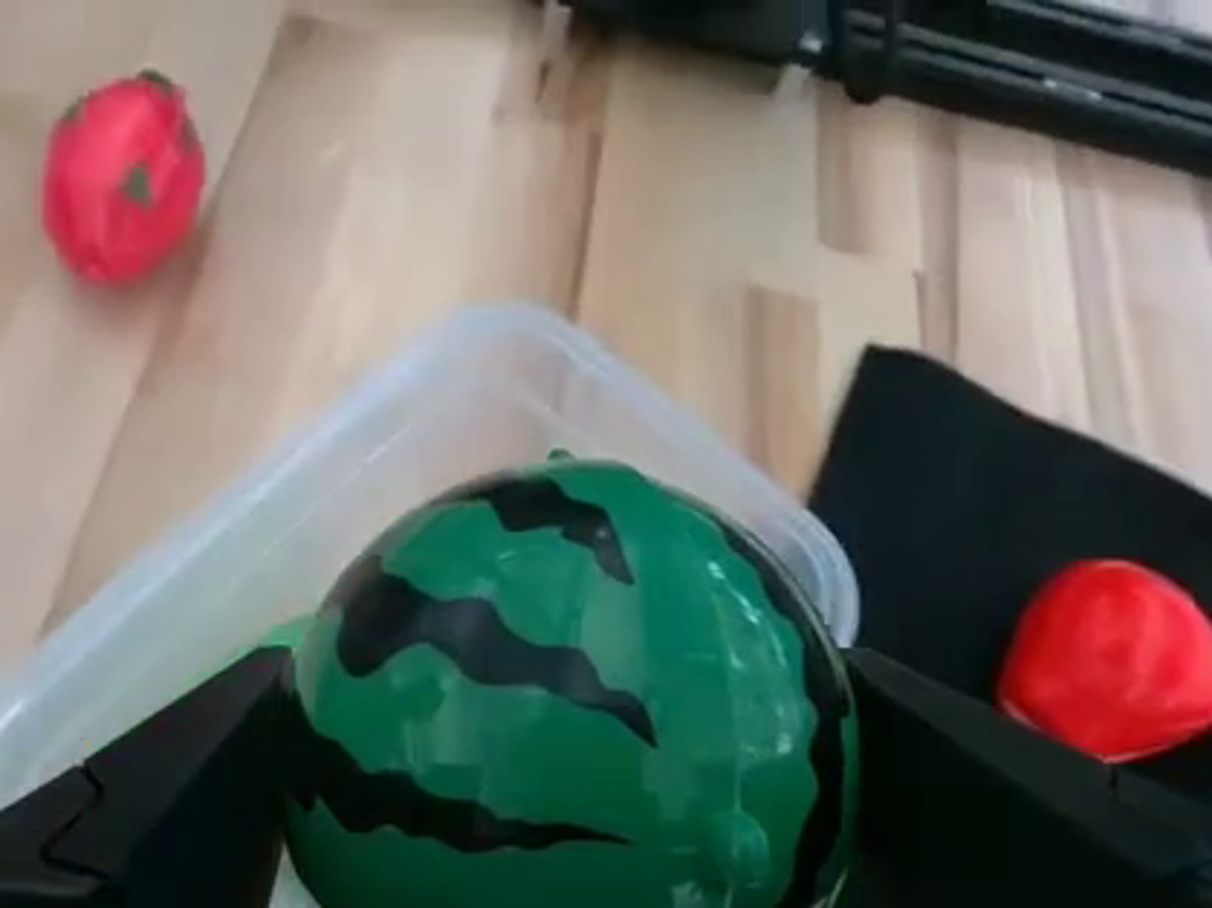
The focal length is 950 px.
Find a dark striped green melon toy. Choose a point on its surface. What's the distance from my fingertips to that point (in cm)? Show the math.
Where the fingertips would meet: at (586, 689), depth: about 10.9 cm
Dark striped green melon toy: at (574, 761), depth: about 8.1 cm
Forward = object depth - fingertip depth = 8.1 - 10.9 = -2.8 cm
Right of the fingertips: about -0.4 cm
Down from the fingertips: about 0.1 cm
Total distance = sqrt(forward^2 + right^2 + down^2) = sqrt((-2.8)^2 + (-0.4)^2 + 0.1^2) = 2.8 cm
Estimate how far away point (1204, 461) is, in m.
0.36
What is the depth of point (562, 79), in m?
0.39
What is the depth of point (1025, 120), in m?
0.42
